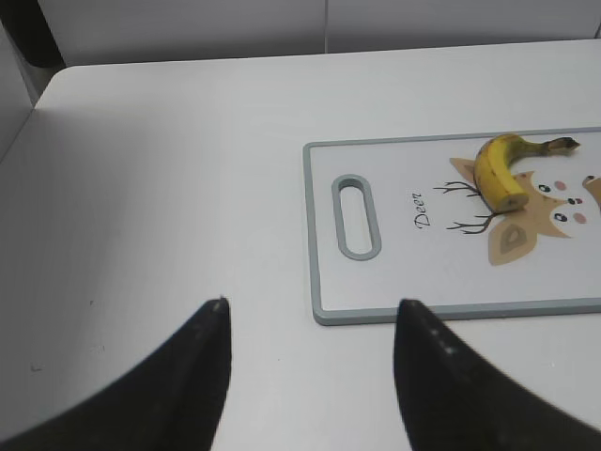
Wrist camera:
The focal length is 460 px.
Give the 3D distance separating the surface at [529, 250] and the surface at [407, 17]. 16.3 in
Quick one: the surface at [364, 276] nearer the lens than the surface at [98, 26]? yes
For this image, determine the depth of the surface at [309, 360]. 14.3 in
